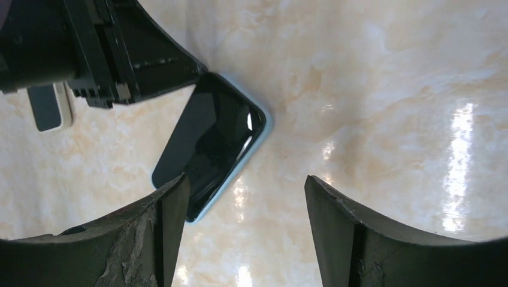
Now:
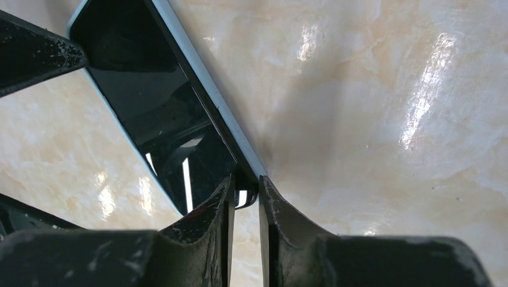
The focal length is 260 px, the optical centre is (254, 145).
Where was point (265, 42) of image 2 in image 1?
[284, 168]
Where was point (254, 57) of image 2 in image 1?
[278, 176]
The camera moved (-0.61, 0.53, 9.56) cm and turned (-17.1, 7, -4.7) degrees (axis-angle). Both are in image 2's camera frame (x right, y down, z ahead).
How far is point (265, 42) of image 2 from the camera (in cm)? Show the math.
In image 1: (284, 168)
Lens distortion: small
Without the rotation = (284, 168) rotated by (17.1, -7, 4.7) degrees = (253, 91)
Parallax in y = 91 - 42 = 49 px
Pixels from centre = 91 - 145 = -54 px
Depth = (focal length * move down - pixels from centre * move ahead) / parallax = (260 * 0.53 - (-54) * 9.56) / 49 = (137.8 - (-516.24)) / 49 = 654.04 / 49 = 13.3 cm
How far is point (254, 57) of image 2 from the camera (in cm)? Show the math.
In image 1: (278, 176)
Lens distortion: small
Without the rotation = (278, 176) rotated by (17.1, -7, 4.7) degrees = (247, 98)
Parallax in y = 98 - 57 = 41 px
Pixels from centre = 98 - 145 = -47 px
Depth = (focal length * move down - pixels from centre * move ahead) / parallax = (260 * 0.53 - (-47) * 9.56) / 41 = (137.8 - (-449.32)) / 41 = 587.12 / 41 = 14.3 cm
